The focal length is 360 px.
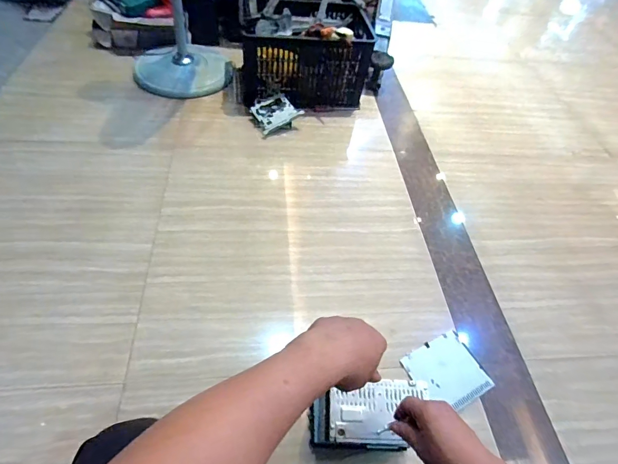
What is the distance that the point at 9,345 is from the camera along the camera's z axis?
0.854 meters

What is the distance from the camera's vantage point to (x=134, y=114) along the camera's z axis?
1430 millimetres

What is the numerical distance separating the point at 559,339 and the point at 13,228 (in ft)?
5.263

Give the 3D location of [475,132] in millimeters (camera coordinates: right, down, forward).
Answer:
(724, -431, 1581)

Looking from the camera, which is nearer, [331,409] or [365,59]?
[331,409]

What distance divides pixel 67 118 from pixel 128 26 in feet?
1.999

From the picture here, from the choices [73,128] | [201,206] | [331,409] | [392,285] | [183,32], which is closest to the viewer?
[331,409]

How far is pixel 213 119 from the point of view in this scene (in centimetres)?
146.3

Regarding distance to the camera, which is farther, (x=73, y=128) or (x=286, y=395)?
(x=73, y=128)

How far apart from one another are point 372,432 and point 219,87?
4.768ft

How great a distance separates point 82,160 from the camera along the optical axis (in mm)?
1255

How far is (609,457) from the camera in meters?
0.812

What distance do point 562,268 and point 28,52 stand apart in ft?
7.760

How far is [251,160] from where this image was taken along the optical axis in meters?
1.329

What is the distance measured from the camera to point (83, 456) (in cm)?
32.7

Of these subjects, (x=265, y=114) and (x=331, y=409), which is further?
(x=265, y=114)

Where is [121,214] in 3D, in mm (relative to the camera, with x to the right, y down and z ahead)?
(-574, -54, 1114)

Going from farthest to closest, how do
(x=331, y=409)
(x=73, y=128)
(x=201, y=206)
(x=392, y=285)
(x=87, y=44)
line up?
(x=87, y=44) > (x=73, y=128) > (x=201, y=206) > (x=392, y=285) > (x=331, y=409)

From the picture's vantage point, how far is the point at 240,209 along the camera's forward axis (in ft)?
3.833

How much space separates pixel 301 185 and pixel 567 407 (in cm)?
93.8

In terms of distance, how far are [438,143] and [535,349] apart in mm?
804

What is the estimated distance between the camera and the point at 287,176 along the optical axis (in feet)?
4.132

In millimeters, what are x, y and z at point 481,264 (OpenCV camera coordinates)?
(529, 99, 1117)
